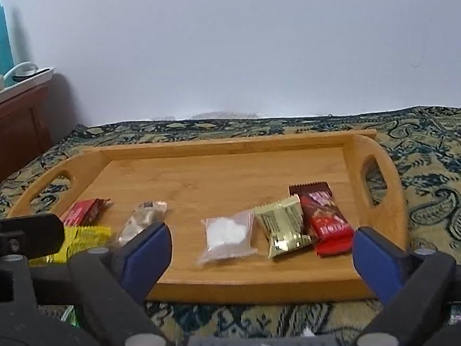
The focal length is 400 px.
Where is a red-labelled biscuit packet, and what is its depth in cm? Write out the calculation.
Location: (325, 221)
Edges: (305, 224), (339, 209)
Apparent size = sqrt((339 - 305)**2 + (224 - 209)**2) = 37 px
Physical size ~ 3.0 cm
Depth = focal length * physical size / apparent size = 400 * 3.0 / 37 = 32.4 cm
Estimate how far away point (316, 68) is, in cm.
69.4
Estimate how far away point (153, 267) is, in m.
0.110
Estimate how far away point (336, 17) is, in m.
0.658
